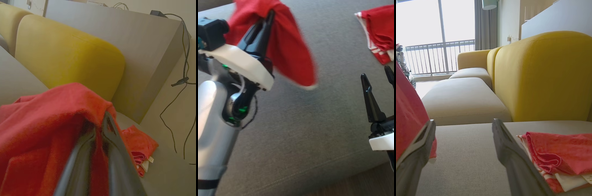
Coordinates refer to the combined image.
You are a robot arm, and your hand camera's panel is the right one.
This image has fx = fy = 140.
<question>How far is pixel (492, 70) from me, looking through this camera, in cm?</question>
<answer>About 183.4 cm</answer>
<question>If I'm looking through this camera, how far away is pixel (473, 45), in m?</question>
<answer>About 3.795 m</answer>
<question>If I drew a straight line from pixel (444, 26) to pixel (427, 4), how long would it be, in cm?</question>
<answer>About 64.4 cm</answer>
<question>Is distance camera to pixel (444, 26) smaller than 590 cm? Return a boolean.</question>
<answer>True</answer>
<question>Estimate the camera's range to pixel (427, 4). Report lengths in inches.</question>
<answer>About 135.7 in</answer>
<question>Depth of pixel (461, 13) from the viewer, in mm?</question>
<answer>About 3588 mm</answer>
